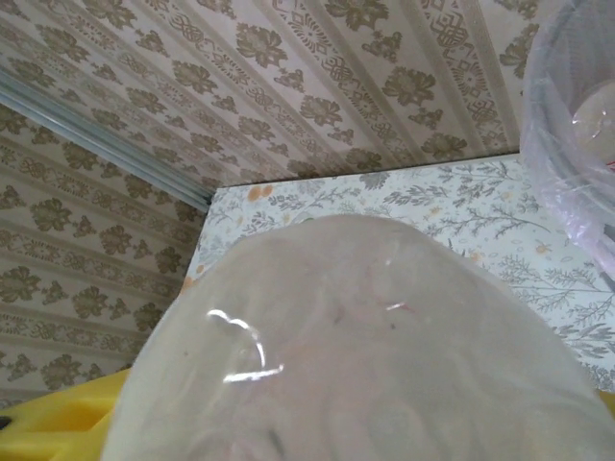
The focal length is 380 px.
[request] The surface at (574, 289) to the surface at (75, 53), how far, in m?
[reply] Roughly 0.750 meters in a straight line.
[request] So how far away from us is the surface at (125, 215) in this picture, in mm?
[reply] Approximately 845 millimeters.
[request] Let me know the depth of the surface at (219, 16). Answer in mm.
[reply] Looks like 437 millimeters.
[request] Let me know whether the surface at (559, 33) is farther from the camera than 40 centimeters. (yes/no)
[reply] No.
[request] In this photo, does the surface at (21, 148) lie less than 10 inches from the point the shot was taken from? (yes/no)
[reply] No.
